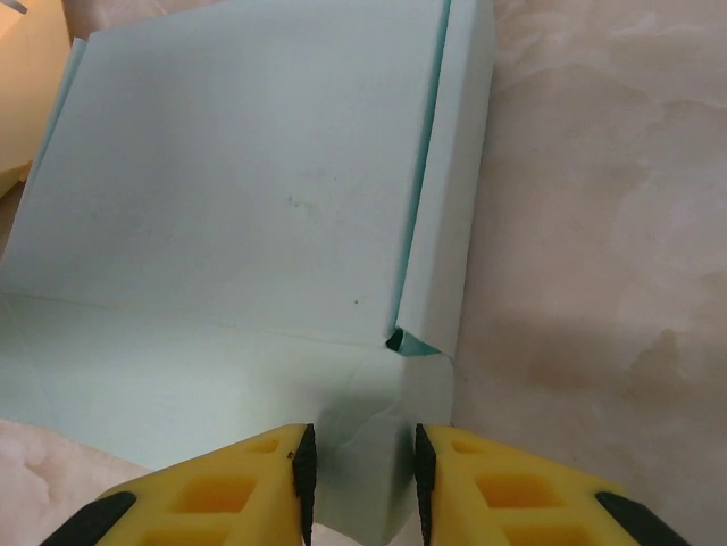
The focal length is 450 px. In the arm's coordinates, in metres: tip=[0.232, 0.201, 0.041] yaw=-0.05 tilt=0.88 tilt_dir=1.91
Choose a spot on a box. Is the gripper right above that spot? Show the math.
Box: pixel (251, 193)
Going straight down, the gripper lands at: (366, 446)
Error right in the picture ~ -0.026 m
Error up in the picture ~ 0.059 m
Picture right, in the arm's axes = (cos(yaw), sin(yaw)) = (cos(-0.05), sin(-0.05)) = (0.999, -0.050)
Picture up, in the arm's axes = (-sin(yaw), cos(yaw)) = (0.050, 0.999)
Move = error right * picture right + error up * picture up = -0.026 * (0.999, -0.050) + 0.059 * (0.050, 0.999) = (-0.023, 0.060) m
New position = tip + move = (0.232, 0.201) + (-0.023, 0.060) = (0.209, 0.261) m
Length of the move = sqrt((-0.023)**2 + 0.060**2) = 0.064 m
Lined up (within 0.02 m)? 0.064 >= 0.02, so no
